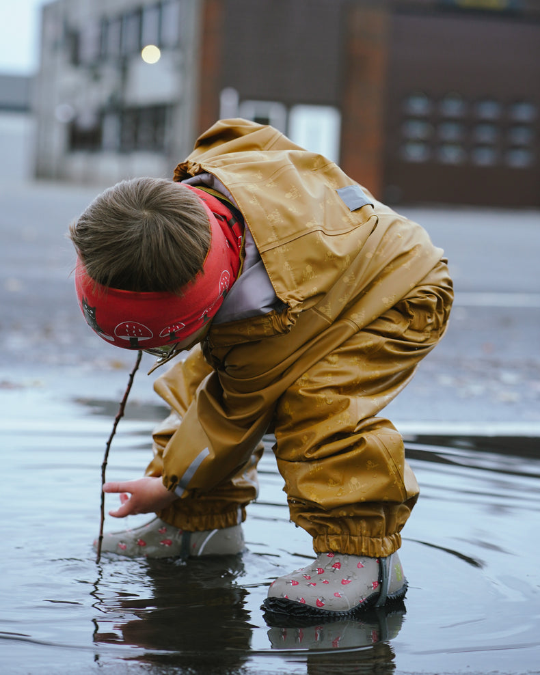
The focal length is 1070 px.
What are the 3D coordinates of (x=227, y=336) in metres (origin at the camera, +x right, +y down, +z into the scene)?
(-0.08, 0.00, 1.89)

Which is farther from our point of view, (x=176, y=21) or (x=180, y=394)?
(x=176, y=21)

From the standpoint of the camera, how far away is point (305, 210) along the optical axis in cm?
191

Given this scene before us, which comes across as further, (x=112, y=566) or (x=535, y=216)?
(x=535, y=216)

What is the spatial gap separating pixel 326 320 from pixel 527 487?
3.65 ft

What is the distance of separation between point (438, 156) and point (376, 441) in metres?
23.6

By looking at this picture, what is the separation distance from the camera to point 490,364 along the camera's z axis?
4965 millimetres

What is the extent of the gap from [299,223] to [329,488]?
47cm

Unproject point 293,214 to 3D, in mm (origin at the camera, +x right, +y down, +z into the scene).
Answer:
(42, -217, 1890)

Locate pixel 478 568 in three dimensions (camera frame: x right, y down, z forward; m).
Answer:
(0.42, 0.47, 2.19)

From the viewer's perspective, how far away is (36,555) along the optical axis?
218cm

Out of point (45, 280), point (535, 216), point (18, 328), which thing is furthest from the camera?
point (535, 216)

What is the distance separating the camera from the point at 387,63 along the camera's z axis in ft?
79.3

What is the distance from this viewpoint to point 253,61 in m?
24.0

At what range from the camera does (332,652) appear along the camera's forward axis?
174 cm

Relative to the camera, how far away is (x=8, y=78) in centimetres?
4969

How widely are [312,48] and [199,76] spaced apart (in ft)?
8.84

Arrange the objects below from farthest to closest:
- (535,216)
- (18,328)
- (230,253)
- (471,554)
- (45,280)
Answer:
(535,216), (45,280), (18,328), (471,554), (230,253)

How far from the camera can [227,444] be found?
6.59 ft

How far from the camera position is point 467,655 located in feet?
5.67

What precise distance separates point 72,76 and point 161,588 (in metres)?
31.4

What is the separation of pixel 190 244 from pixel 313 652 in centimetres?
69

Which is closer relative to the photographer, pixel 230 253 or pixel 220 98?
pixel 230 253
